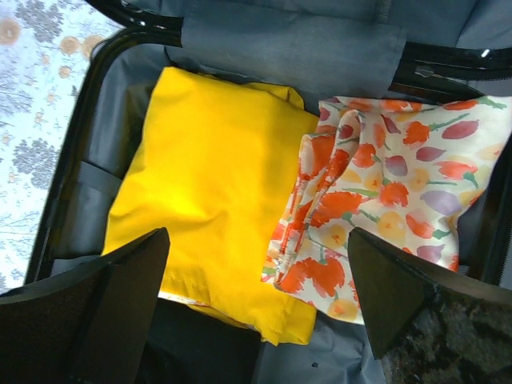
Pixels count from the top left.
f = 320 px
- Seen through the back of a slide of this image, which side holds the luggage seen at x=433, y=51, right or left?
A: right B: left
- B
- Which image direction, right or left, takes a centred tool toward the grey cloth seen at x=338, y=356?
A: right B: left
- A
